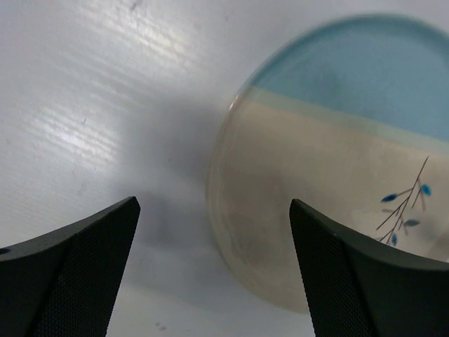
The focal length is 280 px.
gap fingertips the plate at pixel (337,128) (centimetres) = 9.9
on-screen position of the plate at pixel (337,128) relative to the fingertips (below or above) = above
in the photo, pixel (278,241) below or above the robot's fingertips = below
